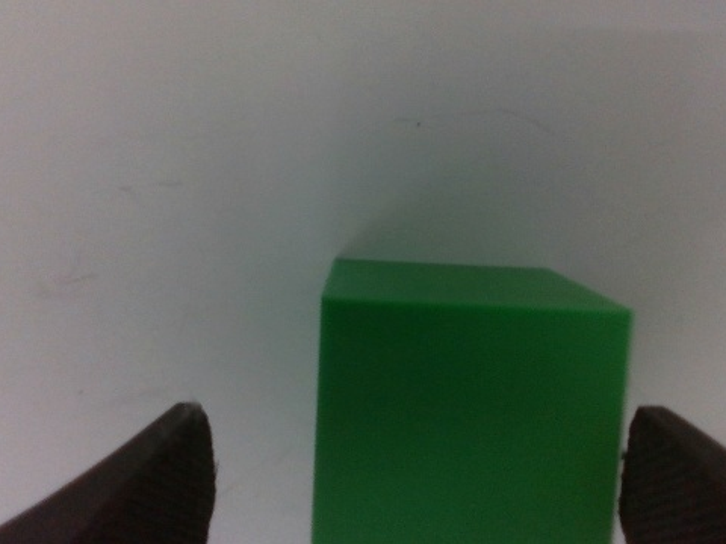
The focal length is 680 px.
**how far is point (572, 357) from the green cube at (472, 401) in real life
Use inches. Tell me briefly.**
roughly 0.7 inches

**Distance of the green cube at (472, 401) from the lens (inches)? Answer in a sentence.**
It's 4.4 inches away.

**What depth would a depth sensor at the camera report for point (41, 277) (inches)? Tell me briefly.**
Around 6.7 inches.

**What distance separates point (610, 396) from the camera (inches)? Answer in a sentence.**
I'd estimate 4.7 inches.

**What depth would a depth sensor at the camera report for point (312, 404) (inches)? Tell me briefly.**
Estimated at 6.7 inches.

